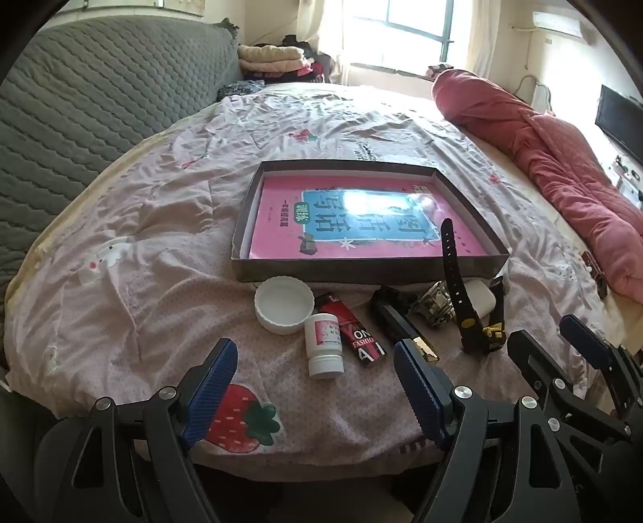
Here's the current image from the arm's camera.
Prompt: The white bottle near column 324, row 360 — how wide is it in reality? Use cm. Return JSON.
Response: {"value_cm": 2.5}

Prompt: How far away from the viewer does the white bottle near column 324, row 360 sit? Use cm. Return JSON.
Response: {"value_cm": 16.7}

Prompt: The length of the white bottle near column 324, row 360 is what? Use cm. Return JSON.
Response: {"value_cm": 4.9}

